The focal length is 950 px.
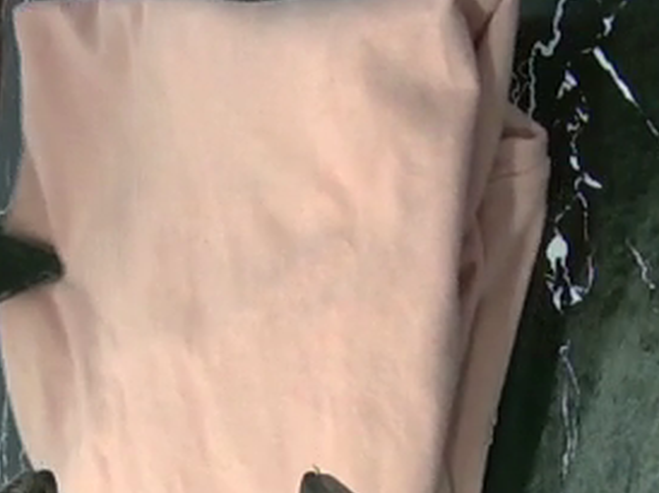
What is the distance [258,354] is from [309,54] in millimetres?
93

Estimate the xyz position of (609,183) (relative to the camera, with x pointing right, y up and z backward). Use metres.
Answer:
(0.068, 0.015, -0.248)

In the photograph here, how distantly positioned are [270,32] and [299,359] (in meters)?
0.096

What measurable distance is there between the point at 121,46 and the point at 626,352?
0.679 ft

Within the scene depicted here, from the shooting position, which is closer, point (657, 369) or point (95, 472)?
point (657, 369)

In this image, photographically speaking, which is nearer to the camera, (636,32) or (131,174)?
(636,32)

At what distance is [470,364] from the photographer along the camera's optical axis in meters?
0.257

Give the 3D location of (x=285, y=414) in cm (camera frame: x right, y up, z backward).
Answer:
(-1.4, -5.2, -29.1)

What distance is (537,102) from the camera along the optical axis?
0.866ft

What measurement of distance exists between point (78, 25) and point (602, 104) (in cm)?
20.1

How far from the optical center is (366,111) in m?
0.257

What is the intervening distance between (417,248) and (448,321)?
20 mm

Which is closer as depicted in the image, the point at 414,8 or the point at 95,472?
the point at 414,8

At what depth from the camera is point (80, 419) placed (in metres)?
0.388

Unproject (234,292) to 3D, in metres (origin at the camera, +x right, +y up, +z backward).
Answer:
(-0.031, -0.015, -0.308)

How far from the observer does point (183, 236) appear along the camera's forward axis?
0.329 meters

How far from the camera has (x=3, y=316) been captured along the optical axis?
408 millimetres

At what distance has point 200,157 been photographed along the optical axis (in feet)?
1.046

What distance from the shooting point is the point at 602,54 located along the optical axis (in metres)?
0.250

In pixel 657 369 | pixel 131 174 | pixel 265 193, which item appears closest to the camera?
pixel 657 369

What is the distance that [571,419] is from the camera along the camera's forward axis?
0.831 feet

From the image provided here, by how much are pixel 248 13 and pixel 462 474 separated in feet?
0.495

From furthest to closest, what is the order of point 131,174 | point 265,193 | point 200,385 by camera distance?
point 131,174, point 200,385, point 265,193
